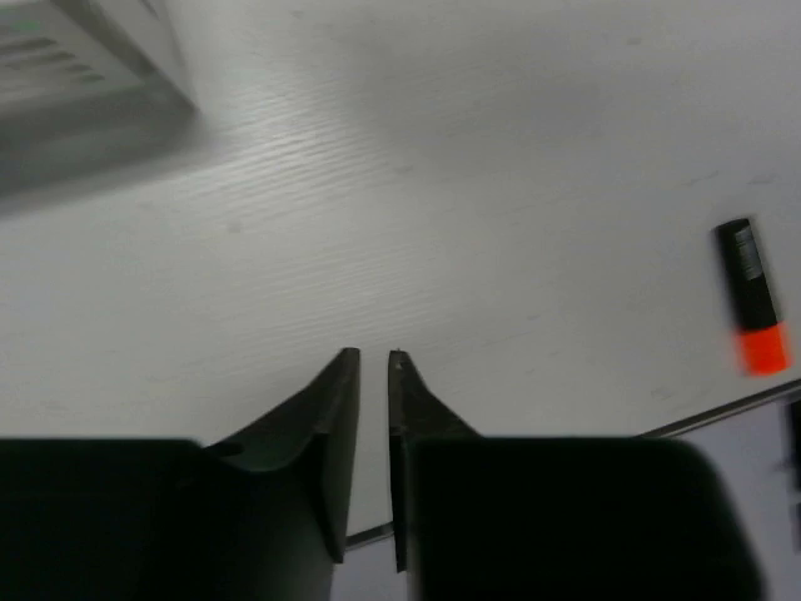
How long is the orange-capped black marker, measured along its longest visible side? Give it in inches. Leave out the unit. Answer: 4.2
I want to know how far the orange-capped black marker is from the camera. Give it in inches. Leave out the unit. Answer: 12.4
